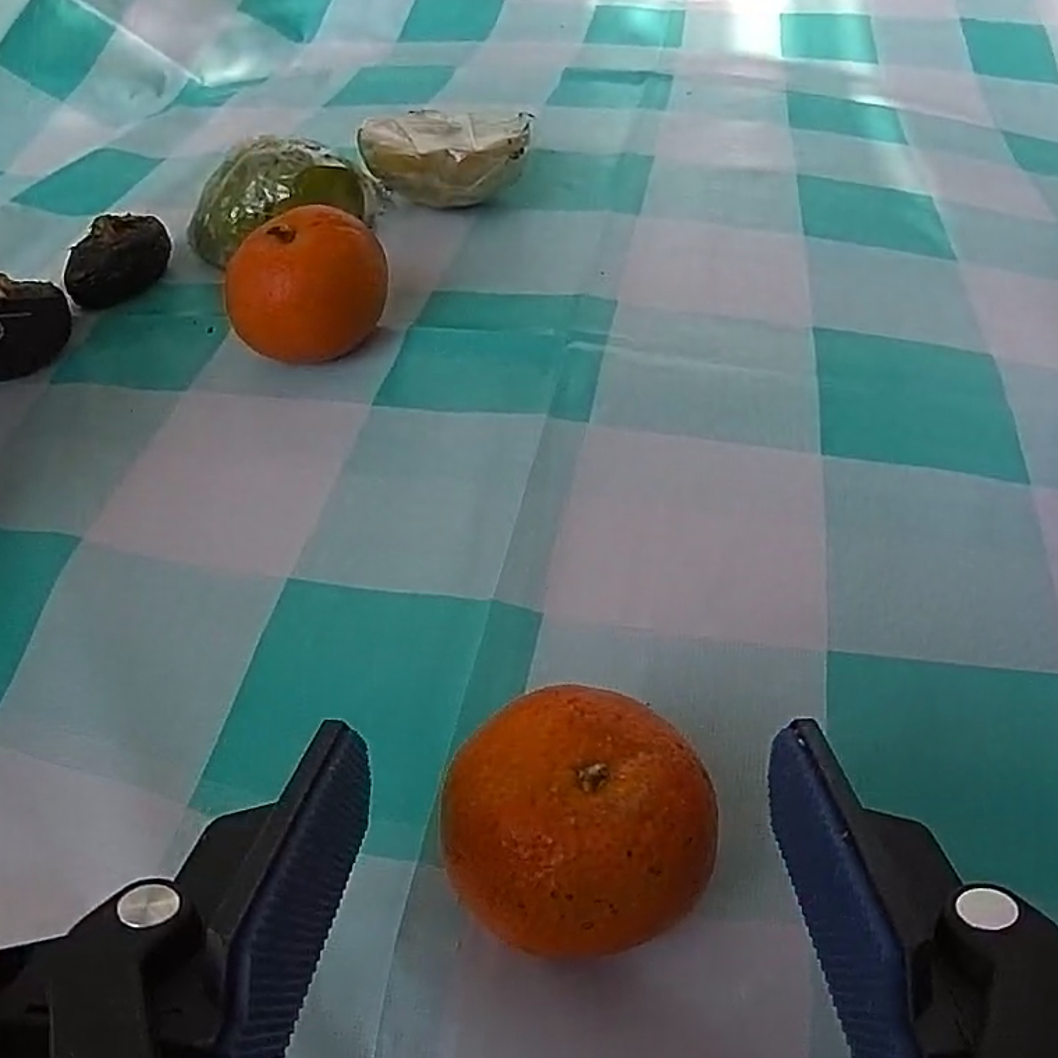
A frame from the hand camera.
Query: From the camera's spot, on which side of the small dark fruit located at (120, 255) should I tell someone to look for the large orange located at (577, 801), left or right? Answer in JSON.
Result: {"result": "right"}
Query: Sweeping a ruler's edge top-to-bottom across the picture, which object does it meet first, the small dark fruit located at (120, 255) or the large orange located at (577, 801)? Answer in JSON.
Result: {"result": "the small dark fruit"}
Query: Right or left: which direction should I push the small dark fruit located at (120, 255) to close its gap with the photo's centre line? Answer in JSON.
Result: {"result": "right"}
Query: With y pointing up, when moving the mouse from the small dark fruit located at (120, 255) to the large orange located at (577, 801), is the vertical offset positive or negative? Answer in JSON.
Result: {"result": "negative"}
